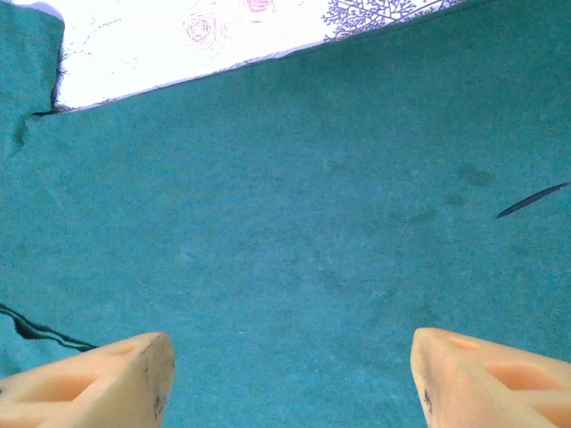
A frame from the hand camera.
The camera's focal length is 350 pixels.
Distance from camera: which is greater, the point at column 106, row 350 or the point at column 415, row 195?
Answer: the point at column 415, row 195
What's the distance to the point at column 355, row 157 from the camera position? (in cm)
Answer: Depth: 19.5 centimetres.
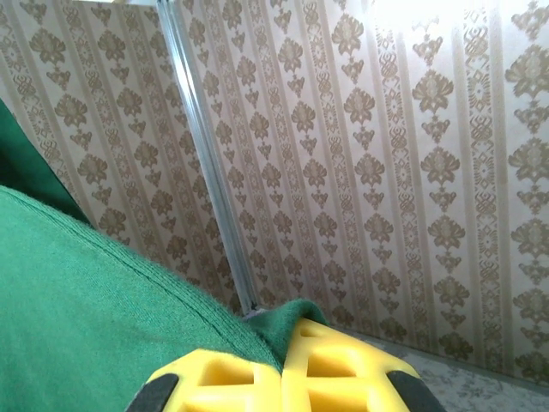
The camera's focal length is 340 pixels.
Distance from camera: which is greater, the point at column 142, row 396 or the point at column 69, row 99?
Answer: the point at column 69, row 99
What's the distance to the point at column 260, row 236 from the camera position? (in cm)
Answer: Depth: 101.9 centimetres.
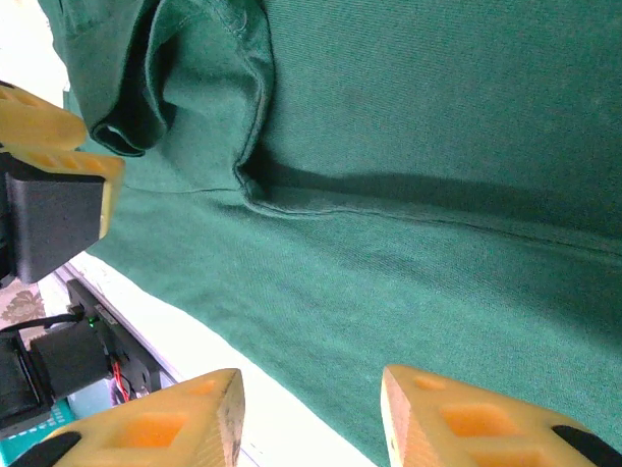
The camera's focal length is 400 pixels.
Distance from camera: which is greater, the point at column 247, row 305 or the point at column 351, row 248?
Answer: the point at column 247, row 305
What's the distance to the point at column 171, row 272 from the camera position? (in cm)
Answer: Depth: 26.4 centimetres.
